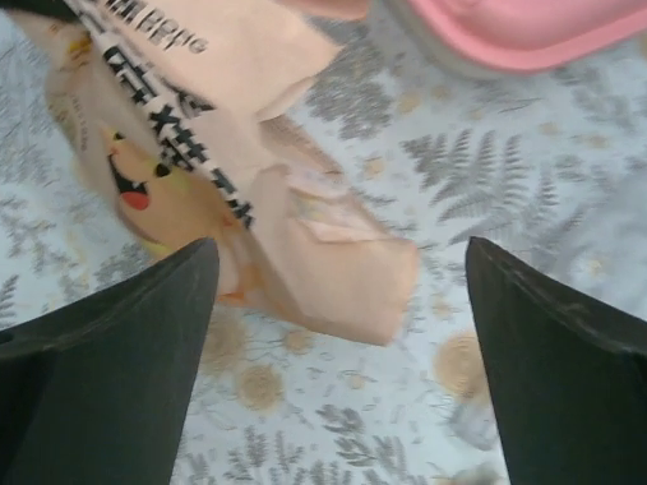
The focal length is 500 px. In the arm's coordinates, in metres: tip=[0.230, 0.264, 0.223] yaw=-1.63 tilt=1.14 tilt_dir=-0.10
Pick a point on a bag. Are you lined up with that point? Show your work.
Bag: pixel (310, 261)
Spot straight below the gripper: (331, 268)
Gap right in the picture ≈ -0.008 m
Gap up in the picture ≈ 0.004 m
Picture right, in the arm's axes = (cos(yaw), sin(yaw)) = (cos(-1.63), sin(-1.63)) = (-0.059, -0.998)
Picture up, in the arm's axes = (-sin(yaw), cos(yaw)) = (0.998, -0.059)
Move = gap right × picture right + gap up × picture up = -0.008 × (-0.059, -0.998) + 0.004 × (0.998, -0.059) = (0.004, 0.008) m
New position = tip + move = (0.230, 0.264) + (0.004, 0.008) = (0.234, 0.272) m
Distance to move = √(0.004² + 0.008²) = 0.009 m
Lined up (within 0.02 m)? 0.009 < 0.02, so yes
